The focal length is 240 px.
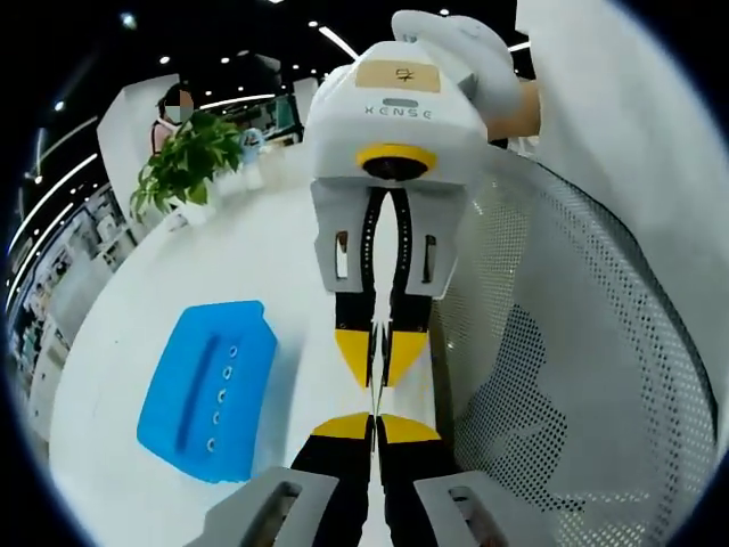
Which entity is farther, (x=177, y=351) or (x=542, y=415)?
(x=177, y=351)

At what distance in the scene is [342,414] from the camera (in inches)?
7.11

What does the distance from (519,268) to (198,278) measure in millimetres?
481

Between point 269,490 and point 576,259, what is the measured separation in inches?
8.13

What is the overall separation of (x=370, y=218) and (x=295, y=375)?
16.3cm

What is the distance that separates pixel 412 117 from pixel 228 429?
0.669 ft

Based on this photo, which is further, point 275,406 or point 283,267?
point 283,267

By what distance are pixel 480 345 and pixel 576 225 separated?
0.138 metres

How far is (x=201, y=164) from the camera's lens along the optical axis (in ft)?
1.401

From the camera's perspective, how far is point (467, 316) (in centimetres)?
23.4

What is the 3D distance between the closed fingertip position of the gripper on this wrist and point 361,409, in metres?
0.077

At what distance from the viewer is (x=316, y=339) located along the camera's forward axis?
0.782 ft

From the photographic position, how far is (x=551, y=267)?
0.150 metres

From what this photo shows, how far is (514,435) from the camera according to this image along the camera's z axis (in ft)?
0.440

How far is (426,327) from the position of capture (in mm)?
138

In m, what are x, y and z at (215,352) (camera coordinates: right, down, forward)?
(-0.189, 0.067, 0.233)

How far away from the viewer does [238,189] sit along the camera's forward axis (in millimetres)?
713

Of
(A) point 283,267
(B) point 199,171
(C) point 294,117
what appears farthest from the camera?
(C) point 294,117

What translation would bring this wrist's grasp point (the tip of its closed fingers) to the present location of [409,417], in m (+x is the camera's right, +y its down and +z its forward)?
(0.023, 0.039, 0.058)

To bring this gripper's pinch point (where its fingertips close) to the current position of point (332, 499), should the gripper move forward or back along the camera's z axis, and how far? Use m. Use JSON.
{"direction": "back", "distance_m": 0.070}

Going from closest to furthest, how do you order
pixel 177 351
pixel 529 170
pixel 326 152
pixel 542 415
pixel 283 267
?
1. pixel 326 152
2. pixel 542 415
3. pixel 529 170
4. pixel 177 351
5. pixel 283 267

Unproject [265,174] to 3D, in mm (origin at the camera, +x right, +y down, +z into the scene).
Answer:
(-299, -328, 545)

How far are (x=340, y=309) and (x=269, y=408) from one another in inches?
5.21

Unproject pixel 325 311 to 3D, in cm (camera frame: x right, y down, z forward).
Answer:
(-5.6, 1.8, 26.3)

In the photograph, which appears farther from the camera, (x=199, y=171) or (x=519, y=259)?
(x=199, y=171)

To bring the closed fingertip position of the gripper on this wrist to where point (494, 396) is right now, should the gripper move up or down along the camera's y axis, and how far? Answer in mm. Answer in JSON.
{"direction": "down", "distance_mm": 25}

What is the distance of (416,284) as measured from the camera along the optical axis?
131mm
